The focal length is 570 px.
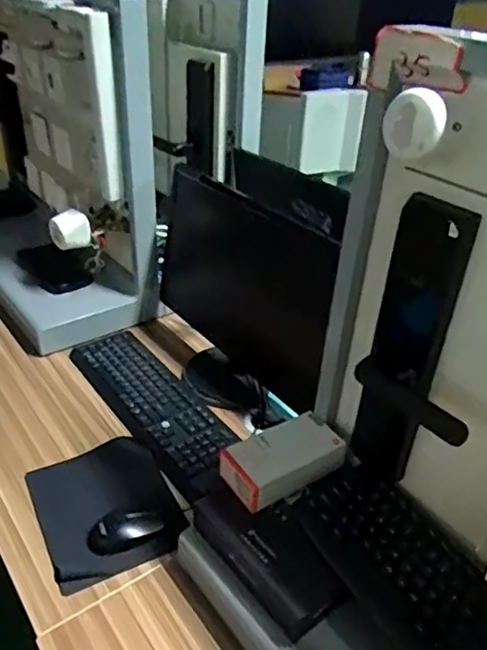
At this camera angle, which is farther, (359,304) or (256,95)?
(256,95)

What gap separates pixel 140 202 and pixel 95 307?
0.246 meters

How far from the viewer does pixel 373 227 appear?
675 millimetres

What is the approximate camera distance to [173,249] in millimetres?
1366

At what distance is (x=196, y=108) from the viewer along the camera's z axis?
4.398 ft

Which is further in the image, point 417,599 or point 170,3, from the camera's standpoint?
point 170,3

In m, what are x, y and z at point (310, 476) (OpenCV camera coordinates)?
(0.092, 0.206, 0.777)

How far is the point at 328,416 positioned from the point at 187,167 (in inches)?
30.07

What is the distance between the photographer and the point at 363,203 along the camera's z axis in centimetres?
65.9

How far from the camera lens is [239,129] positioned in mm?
1317

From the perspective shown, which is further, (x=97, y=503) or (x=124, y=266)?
(x=124, y=266)

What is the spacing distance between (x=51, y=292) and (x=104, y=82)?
1.545ft

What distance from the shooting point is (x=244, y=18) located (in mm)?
1225

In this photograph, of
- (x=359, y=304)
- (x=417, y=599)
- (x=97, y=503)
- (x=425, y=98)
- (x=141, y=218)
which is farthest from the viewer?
(x=141, y=218)

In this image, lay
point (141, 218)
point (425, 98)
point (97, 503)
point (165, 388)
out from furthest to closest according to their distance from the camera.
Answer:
1. point (141, 218)
2. point (165, 388)
3. point (97, 503)
4. point (425, 98)

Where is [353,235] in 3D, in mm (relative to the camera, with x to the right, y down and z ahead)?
(132, -106, 689)

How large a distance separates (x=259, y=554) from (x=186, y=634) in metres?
0.172

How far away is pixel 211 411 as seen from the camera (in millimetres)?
1071

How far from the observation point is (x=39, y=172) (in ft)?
4.823

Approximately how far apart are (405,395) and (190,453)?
416 mm

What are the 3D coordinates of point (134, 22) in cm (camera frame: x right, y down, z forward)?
(-20.1, -55.7, 106.8)

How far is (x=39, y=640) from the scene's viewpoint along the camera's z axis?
71.7cm

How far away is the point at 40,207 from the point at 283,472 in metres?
1.176
